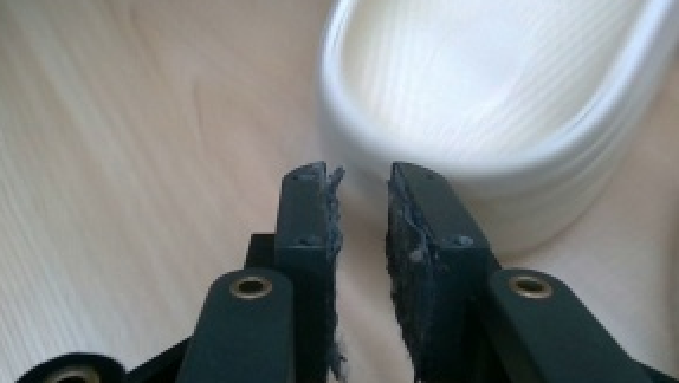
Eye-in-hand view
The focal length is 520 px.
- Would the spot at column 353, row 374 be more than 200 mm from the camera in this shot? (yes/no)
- no
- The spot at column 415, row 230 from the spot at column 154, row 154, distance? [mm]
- 128 mm
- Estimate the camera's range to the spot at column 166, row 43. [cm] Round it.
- 21 cm
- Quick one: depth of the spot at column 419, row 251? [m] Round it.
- 0.08 m
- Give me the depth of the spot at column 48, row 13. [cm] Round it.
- 23 cm
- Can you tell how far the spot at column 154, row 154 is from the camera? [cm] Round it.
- 18 cm
